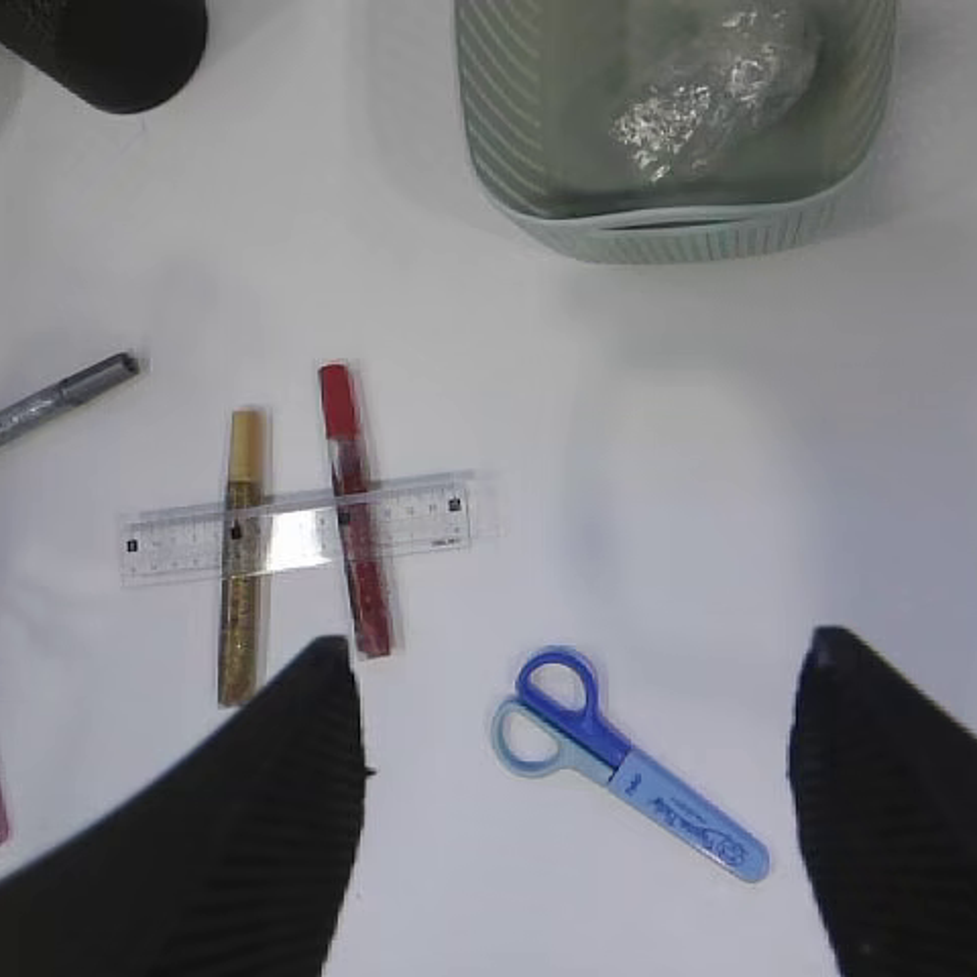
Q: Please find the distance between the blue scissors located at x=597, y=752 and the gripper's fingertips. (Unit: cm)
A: 30.2 centimeters
